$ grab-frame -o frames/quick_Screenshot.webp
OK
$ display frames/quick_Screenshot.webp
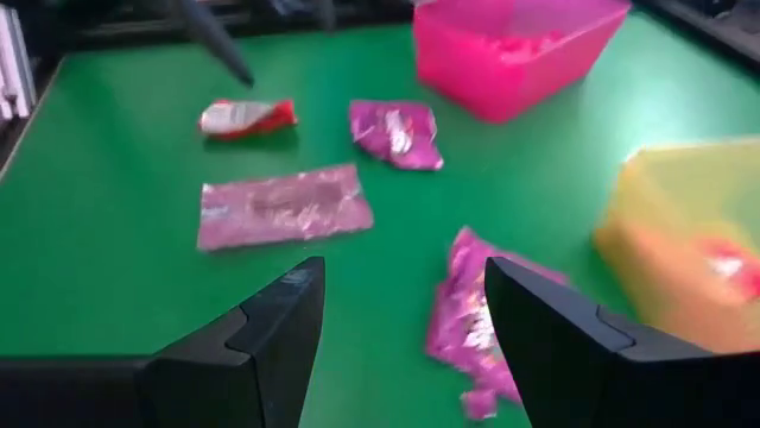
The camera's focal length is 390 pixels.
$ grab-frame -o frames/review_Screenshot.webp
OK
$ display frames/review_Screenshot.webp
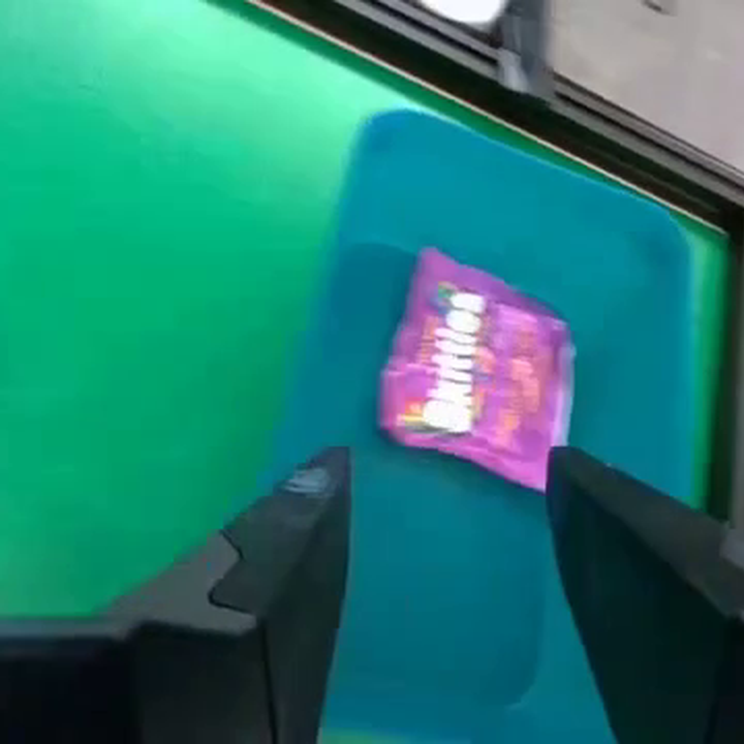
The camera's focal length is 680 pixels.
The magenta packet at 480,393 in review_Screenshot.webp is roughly 2.9 in across.
